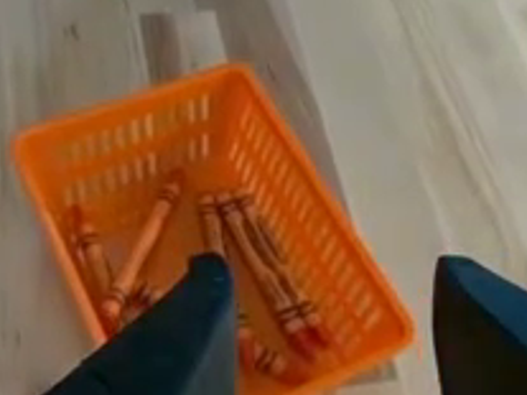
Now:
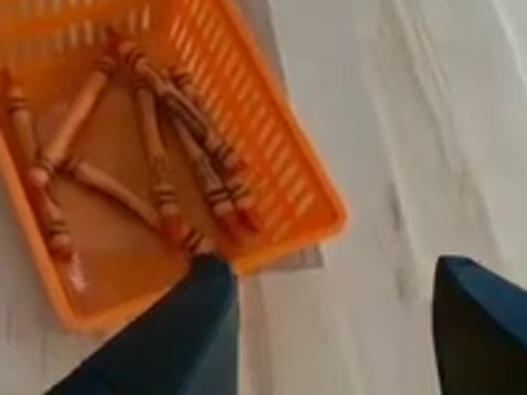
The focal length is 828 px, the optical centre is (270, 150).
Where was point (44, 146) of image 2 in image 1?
[116, 278]
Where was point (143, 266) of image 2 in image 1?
hidden
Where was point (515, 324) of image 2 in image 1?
on the gripper
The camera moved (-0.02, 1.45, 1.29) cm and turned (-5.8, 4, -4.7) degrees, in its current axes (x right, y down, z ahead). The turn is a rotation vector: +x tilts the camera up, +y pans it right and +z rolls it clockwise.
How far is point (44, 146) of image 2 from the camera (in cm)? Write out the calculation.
In image 1: (116, 278)
Lens distortion: small
Without the rotation = (116, 278) rotated by (5.8, -4, 4.7) degrees = (50, 179)
Parallax in y = 179 - 146 = 33 px
Pixels from centre = 179 - 150 = 29 px
Depth = (focal length * move down - pixels from centre * move ahead) / parallax = (828 * 1.45 - 29 * 1.29) / 33 = (1200.6 - 37.41) / 33 = 1163.19 / 33 = 35.2 cm
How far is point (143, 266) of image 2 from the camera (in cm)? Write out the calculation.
In image 1: hidden, so can't triangulate
Depth by eye: about 34.1 cm
